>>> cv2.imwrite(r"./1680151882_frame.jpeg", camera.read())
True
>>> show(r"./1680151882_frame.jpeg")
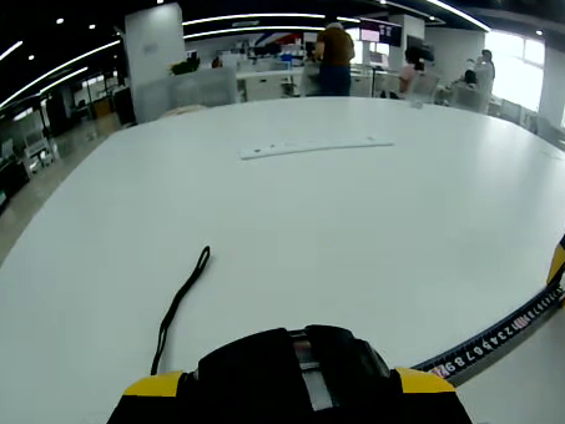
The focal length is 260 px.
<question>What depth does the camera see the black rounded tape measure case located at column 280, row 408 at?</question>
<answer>About 0.05 m</answer>
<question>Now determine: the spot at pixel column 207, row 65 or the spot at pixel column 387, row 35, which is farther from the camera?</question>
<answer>The spot at pixel column 207, row 65</answer>
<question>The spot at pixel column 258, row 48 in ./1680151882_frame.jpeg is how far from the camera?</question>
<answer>About 5.04 m</answer>
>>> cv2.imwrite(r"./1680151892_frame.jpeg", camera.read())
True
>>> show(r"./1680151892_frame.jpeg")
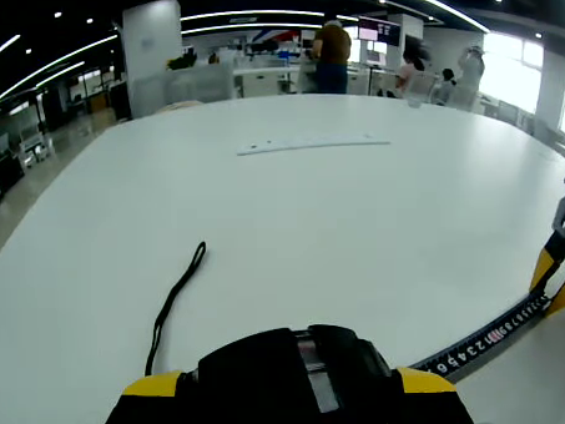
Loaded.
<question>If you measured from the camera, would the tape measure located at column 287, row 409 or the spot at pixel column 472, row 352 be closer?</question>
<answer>The tape measure located at column 287, row 409</answer>
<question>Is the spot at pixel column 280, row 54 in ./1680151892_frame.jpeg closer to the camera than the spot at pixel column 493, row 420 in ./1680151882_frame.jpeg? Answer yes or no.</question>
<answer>No</answer>
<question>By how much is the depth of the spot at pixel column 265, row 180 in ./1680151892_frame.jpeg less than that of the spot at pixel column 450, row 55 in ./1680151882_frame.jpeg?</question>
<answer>4.02 m</answer>
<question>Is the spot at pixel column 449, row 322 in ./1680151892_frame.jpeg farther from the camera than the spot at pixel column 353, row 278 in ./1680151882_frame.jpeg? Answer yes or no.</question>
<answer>No</answer>
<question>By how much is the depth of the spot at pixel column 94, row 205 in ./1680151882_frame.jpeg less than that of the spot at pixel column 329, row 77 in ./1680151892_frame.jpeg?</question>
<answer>2.27 m</answer>
